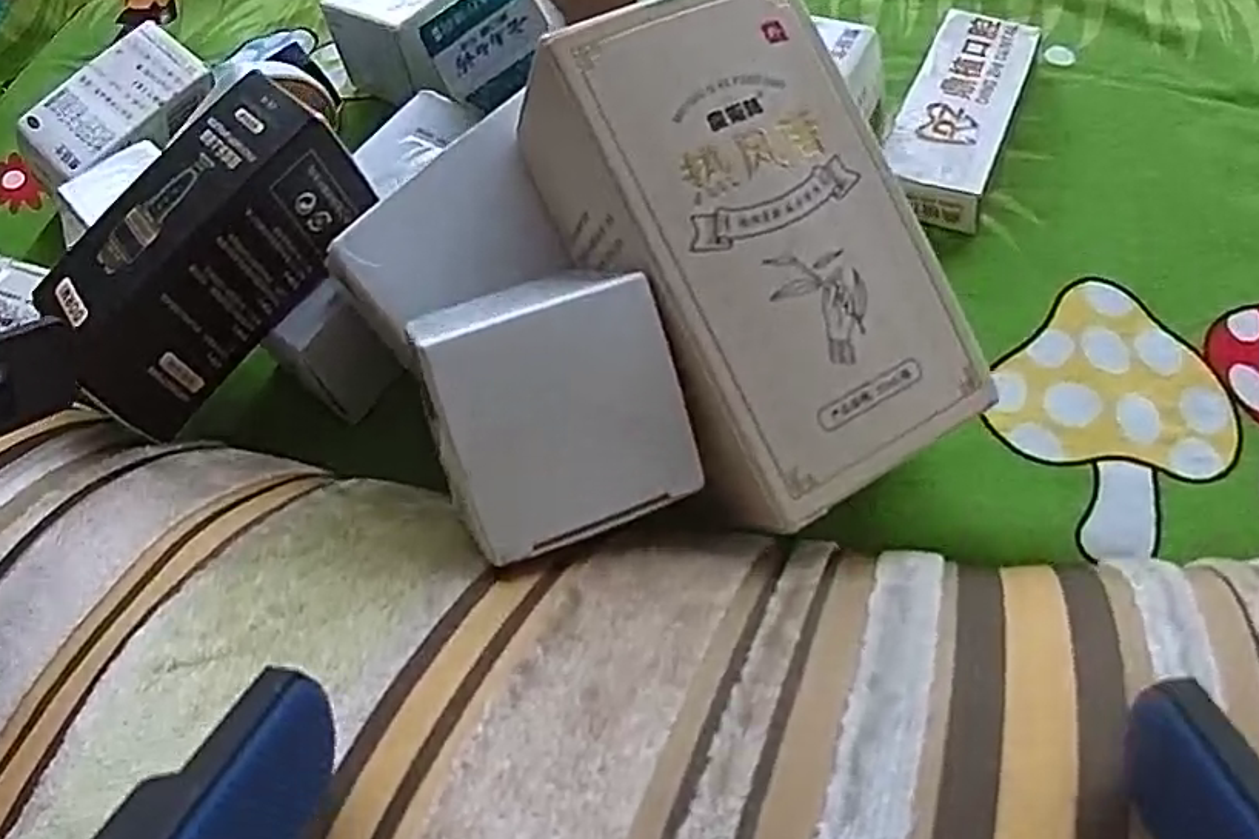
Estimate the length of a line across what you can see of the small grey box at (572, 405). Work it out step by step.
Real span ≈ 4.1 cm
Edge pixels: (439, 447), (676, 374)
Apparent span = √((676 - 439)² + (447 - 374)²) = 248 px
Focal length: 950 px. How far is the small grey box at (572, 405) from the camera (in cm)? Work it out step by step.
Distance from the camera = focal length · real span / apparent span = 950 · 4.1 / 248 = 15.7 cm
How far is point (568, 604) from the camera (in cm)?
14.4
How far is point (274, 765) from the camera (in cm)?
9.1
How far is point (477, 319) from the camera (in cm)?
15.5
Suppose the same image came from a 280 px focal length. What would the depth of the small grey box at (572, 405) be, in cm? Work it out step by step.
Distance from the camera = focal length · real span / apparent span = 280 · 4.1 / 248 = 4.6 cm
